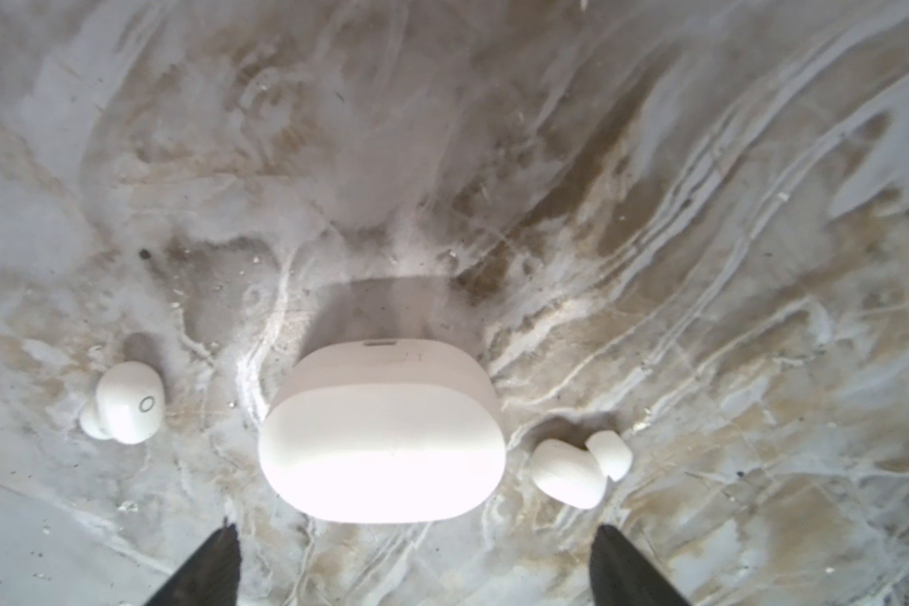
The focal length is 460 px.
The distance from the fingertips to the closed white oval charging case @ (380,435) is 23 millimeters.
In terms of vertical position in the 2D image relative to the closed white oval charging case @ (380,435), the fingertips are further down.
